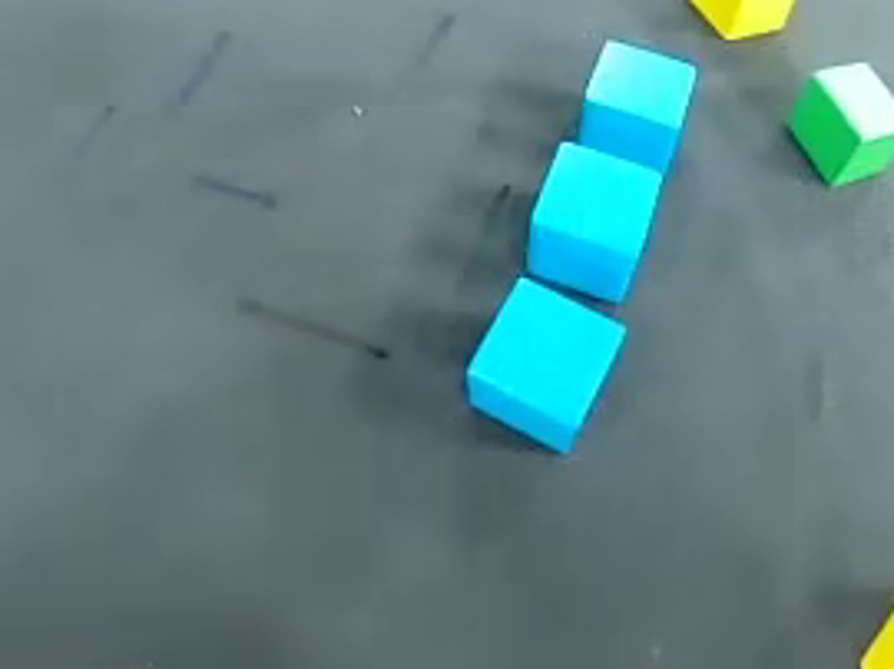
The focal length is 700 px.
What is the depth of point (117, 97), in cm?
24.3
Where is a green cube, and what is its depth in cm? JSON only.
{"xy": [852, 124], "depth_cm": 17.2}
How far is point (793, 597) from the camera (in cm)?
17.2
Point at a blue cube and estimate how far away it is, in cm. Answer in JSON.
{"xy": [544, 359], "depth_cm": 16.6}
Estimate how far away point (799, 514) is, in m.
0.177
